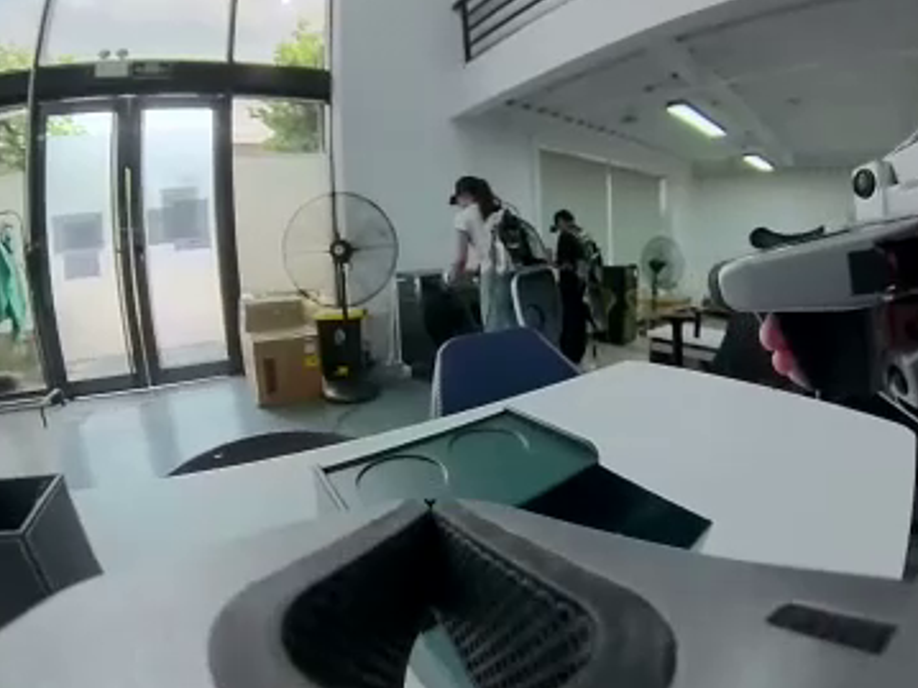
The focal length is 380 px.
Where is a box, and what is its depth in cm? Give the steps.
Position in the image: (280, 361)
Edge pixels: (246, 373), (319, 361)
Size in pixels = √((319 − 246)² + (373 − 361)²) = 74 px
Actual size ≈ 53.1 cm
Distance from the camera = focal length × actual size / size in pixels = 380 × 53.1 / 74 = 272.7 cm
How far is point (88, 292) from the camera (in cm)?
256.9
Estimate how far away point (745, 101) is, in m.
3.140
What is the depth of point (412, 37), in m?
3.478
